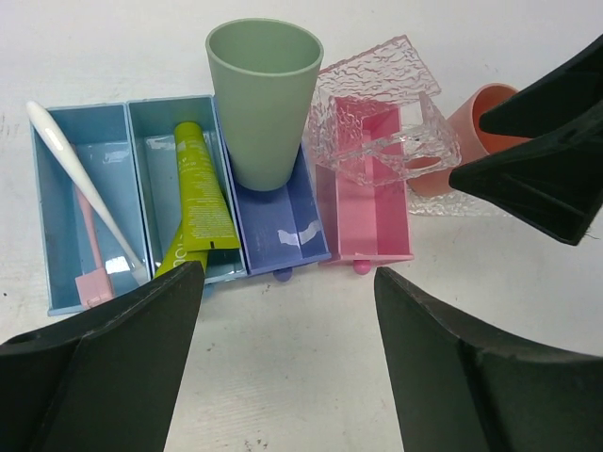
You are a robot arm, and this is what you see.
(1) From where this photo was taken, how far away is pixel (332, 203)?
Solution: 36.3 centimetres
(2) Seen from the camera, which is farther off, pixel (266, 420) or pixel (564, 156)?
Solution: pixel (266, 420)
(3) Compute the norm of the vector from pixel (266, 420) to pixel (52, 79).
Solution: 40.6 centimetres
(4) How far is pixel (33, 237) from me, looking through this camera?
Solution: 34.2 centimetres
